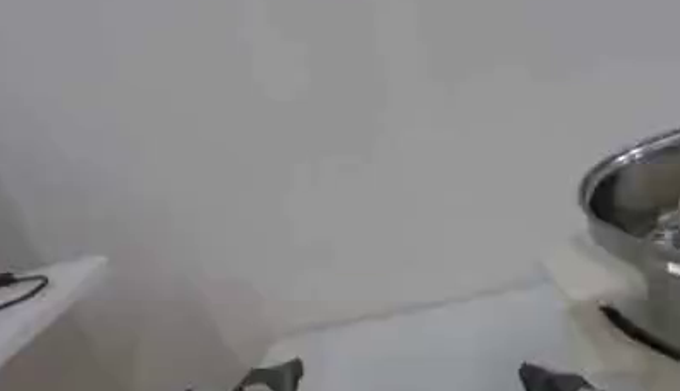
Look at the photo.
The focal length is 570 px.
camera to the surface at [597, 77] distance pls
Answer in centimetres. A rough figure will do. about 64 cm
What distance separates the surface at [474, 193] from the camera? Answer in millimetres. about 713 mm
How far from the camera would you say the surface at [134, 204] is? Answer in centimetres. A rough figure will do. about 80 cm
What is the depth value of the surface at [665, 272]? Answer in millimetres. about 298 mm
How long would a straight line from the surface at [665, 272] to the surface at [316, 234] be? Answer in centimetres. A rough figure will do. about 52 cm
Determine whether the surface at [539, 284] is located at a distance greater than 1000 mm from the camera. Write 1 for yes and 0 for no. 0
